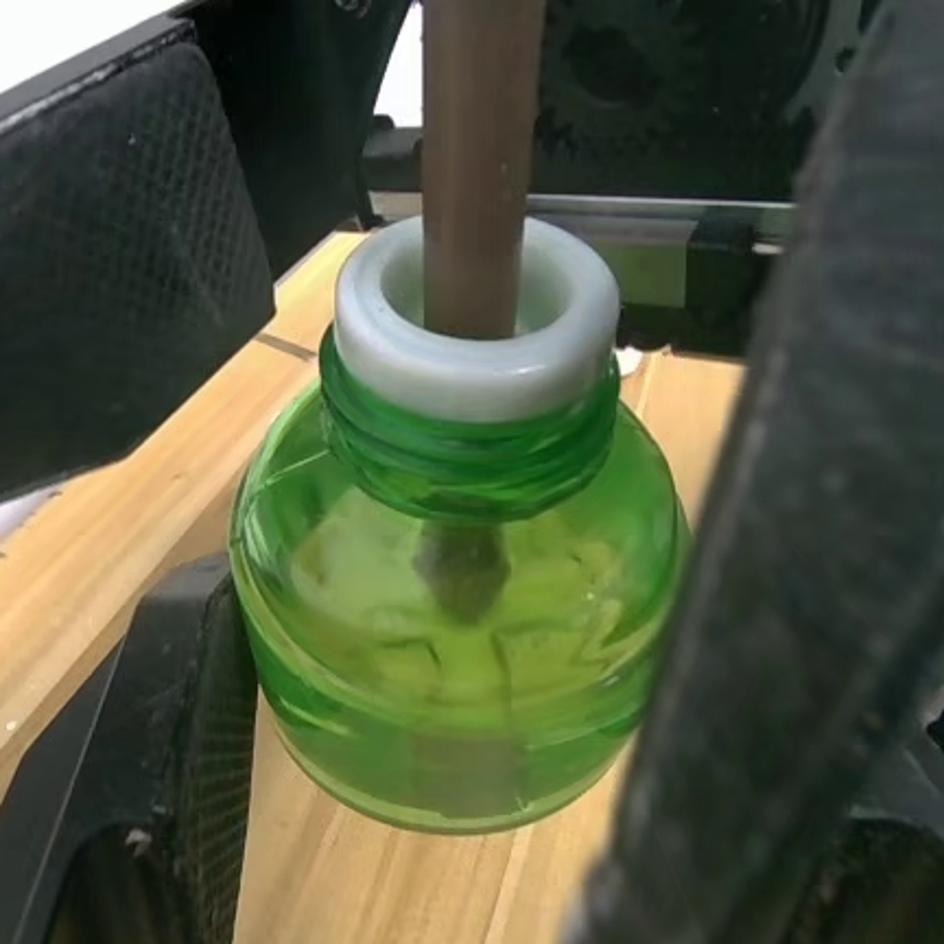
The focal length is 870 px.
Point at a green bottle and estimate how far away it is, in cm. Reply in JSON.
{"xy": [462, 527], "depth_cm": 6.5}
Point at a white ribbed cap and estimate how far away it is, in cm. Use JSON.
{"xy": [481, 381], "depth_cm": 5.6}
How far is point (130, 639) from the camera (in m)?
0.073
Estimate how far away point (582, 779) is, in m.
0.080
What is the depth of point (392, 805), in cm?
8.1
